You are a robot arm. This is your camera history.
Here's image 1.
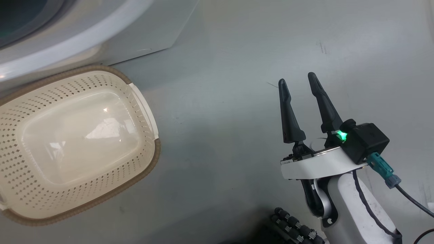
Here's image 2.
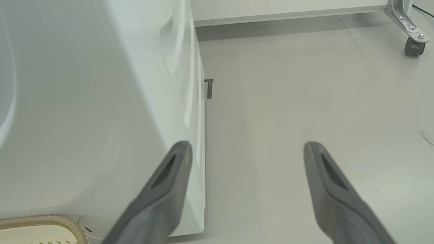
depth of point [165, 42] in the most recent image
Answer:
31.3 cm.
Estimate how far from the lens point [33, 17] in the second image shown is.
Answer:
18.3 cm.
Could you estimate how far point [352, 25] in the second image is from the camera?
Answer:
84.7 cm.
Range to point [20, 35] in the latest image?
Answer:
19.1 cm.
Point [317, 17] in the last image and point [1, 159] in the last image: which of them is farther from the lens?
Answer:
Point [317, 17] in the last image.
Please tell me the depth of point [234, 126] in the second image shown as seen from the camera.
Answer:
60.9 cm.
